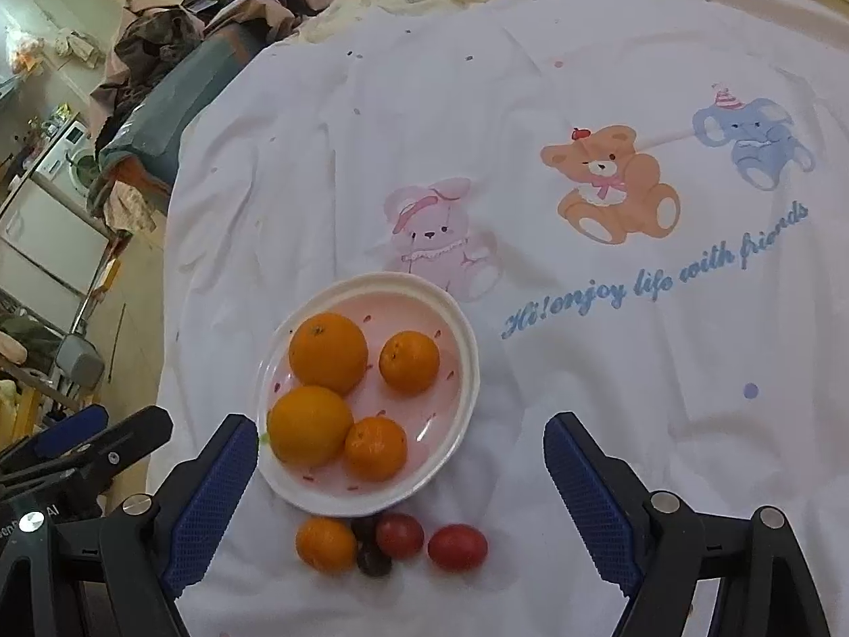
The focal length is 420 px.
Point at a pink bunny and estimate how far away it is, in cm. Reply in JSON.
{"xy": [434, 243], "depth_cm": 36.2}
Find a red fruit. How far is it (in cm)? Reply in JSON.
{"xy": [400, 536], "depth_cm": 23.4}
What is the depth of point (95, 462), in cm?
12.3
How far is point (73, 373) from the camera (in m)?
1.44
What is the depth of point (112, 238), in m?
2.24
